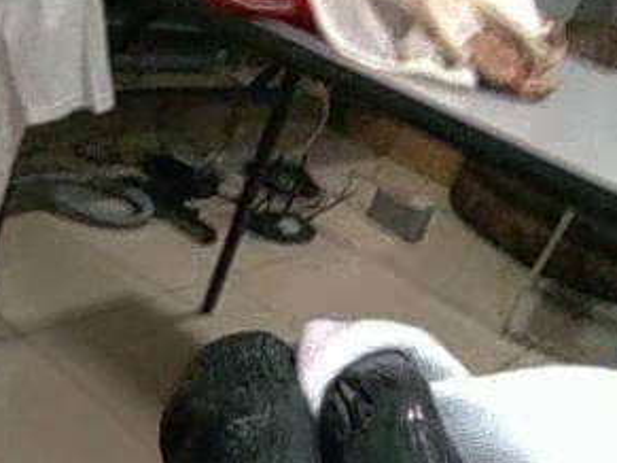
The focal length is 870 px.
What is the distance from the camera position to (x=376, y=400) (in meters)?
0.079

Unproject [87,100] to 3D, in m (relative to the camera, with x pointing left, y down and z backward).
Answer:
(0.221, -0.129, -0.860)

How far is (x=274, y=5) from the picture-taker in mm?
781

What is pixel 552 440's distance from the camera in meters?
0.100

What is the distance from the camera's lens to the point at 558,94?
0.924 meters

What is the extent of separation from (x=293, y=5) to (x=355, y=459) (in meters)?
0.746

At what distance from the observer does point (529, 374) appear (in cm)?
10.9

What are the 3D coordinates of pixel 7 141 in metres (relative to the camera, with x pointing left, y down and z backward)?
(0.318, -0.094, -0.895)

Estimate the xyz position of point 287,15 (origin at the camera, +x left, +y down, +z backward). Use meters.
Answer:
(0.021, -0.190, -0.791)

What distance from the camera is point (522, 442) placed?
98 mm

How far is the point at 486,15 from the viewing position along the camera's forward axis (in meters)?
0.877

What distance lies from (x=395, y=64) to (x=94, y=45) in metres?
0.295

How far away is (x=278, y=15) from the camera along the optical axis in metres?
0.790

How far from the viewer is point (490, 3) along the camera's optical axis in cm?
88.5
